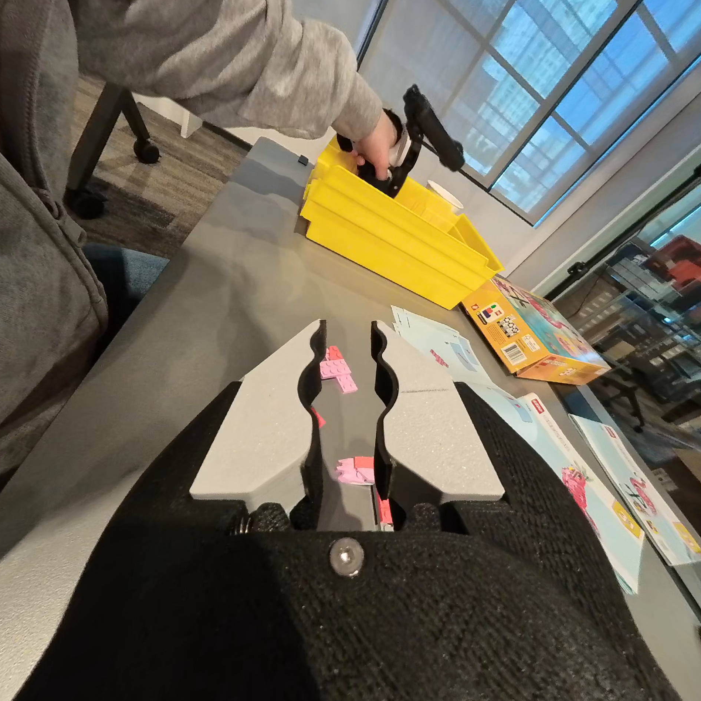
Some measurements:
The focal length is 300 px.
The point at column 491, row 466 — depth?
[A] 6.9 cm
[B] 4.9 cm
A
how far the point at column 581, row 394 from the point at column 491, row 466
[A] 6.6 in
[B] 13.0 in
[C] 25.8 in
C
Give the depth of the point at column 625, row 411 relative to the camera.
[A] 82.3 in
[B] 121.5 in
B
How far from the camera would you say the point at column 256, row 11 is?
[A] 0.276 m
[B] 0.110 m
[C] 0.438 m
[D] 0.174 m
A
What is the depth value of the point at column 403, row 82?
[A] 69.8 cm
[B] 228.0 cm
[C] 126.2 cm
B
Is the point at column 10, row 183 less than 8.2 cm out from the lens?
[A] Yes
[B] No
B
